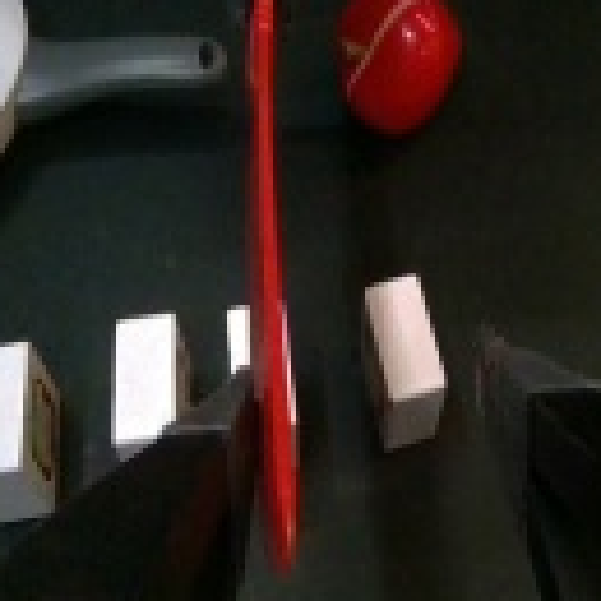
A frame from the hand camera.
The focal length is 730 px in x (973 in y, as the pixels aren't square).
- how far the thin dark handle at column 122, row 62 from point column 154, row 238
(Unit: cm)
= 6.7
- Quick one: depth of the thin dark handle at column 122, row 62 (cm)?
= 35.9
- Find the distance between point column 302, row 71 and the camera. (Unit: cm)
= 39.2
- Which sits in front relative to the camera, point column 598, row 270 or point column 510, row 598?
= point column 510, row 598
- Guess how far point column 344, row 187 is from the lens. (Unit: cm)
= 36.0
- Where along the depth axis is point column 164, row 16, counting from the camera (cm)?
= 42.2
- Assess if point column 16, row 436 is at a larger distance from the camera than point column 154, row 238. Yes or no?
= No
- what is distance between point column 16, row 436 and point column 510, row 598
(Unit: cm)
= 19.2
